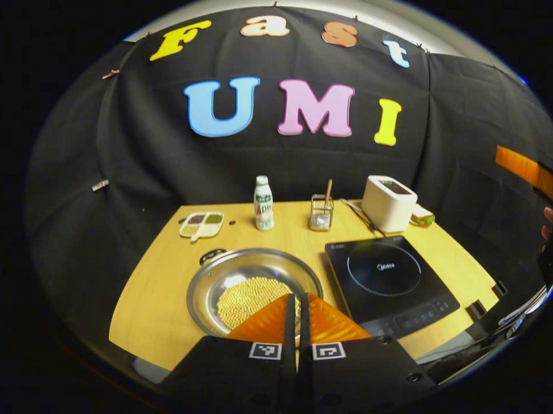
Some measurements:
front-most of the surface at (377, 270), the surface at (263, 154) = The surface at (377, 270)
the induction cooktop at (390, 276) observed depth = 0.344m
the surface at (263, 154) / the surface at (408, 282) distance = 0.789m
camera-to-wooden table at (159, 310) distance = 0.325m
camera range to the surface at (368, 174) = 0.908m
